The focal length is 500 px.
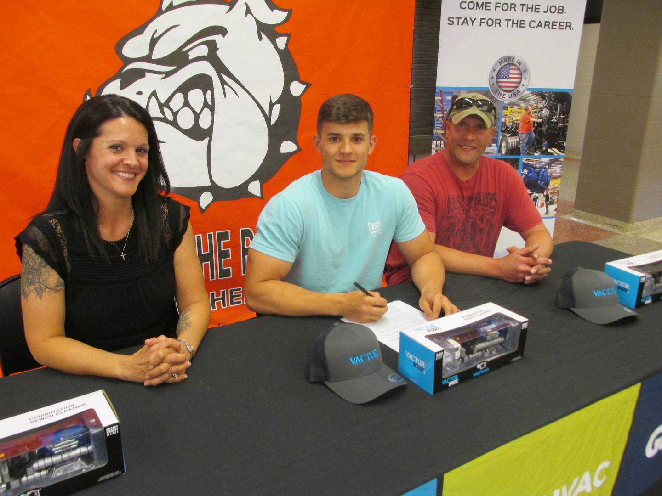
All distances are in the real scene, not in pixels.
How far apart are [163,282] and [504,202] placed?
135 cm

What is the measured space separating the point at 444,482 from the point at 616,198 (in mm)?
4527

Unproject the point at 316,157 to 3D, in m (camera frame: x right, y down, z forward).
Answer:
(-0.08, -0.46, 2.54)

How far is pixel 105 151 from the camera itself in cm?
127

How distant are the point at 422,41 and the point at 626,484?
7.46 ft

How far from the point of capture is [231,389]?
3.38 feet

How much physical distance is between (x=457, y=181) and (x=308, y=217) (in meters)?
0.71

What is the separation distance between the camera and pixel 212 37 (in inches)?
86.7

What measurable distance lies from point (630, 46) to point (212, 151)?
384 cm

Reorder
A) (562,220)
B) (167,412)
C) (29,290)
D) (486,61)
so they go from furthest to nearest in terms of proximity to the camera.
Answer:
(562,220)
(486,61)
(29,290)
(167,412)

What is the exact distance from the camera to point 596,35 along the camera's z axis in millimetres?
7086

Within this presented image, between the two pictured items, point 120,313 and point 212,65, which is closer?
point 120,313

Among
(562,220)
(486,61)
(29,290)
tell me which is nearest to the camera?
(29,290)

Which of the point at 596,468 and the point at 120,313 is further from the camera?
the point at 120,313

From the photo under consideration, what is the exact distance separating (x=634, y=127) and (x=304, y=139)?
3.31 m

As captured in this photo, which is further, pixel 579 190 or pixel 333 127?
pixel 579 190

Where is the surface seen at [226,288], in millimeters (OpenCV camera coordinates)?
(-529, 206, 2541)

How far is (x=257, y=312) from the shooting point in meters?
1.44

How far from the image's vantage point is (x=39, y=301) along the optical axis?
119 centimetres

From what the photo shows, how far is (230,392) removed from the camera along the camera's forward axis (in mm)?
1021

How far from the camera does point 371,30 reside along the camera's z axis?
248cm

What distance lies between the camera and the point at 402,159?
8.99 feet

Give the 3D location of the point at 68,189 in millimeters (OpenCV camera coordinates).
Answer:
(-671, -150, 1286)
